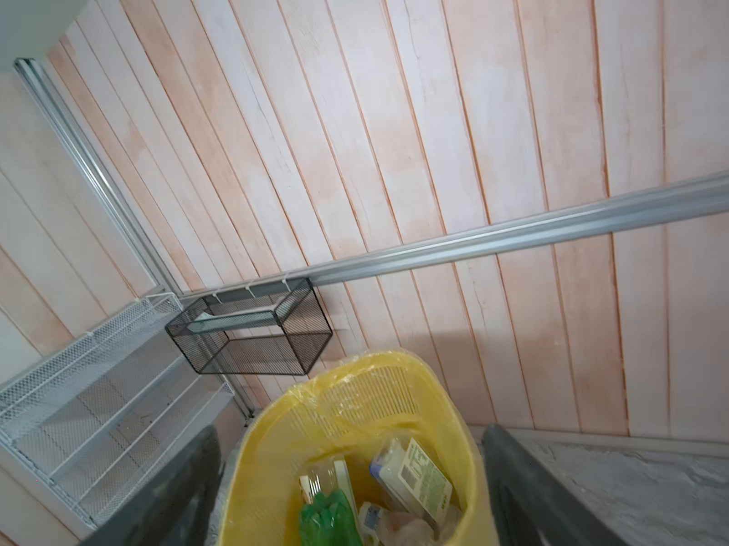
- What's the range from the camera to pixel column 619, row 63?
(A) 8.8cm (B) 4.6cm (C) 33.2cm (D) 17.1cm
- C
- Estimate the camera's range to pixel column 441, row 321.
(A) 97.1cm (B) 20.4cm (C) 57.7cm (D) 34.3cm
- C
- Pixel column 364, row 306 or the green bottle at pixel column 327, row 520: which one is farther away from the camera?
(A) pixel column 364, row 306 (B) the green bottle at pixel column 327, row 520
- A
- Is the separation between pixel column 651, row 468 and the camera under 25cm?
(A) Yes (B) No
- B
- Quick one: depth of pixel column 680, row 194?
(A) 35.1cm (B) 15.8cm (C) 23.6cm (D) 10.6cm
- A
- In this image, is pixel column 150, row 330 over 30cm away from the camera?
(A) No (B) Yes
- B
